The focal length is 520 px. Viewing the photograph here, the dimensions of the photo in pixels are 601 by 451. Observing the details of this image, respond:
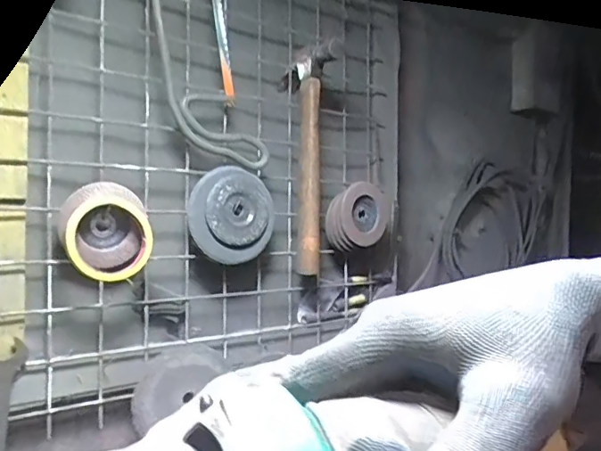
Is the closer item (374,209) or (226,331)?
(226,331)

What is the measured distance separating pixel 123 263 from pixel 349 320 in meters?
0.368

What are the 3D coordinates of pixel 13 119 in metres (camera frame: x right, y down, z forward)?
(-0.296, -0.109, 0.538)

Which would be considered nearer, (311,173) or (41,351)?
(41,351)

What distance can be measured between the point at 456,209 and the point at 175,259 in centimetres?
63.9

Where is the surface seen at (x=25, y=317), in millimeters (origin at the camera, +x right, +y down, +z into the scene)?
(-295, 99, 559)

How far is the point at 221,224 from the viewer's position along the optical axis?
65.2 centimetres

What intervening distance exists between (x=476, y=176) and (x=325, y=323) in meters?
0.519

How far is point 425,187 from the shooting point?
1.015 meters

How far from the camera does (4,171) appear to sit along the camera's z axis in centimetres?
53.9

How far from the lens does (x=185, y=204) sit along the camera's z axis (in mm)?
661

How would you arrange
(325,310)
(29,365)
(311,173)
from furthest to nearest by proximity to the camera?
1. (325,310)
2. (311,173)
3. (29,365)

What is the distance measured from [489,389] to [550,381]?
0.082 ft

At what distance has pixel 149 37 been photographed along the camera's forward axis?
619 millimetres

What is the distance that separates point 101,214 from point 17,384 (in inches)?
7.87

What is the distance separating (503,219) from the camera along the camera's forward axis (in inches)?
45.90

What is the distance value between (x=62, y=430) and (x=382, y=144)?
60.4 cm

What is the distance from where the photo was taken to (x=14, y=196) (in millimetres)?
547

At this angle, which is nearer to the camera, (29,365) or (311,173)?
(29,365)

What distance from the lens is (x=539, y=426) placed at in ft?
0.606

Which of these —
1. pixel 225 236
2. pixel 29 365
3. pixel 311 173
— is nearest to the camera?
pixel 29 365

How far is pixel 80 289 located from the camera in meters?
0.592

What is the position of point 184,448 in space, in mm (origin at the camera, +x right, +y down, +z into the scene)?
(-40, 77, 179)
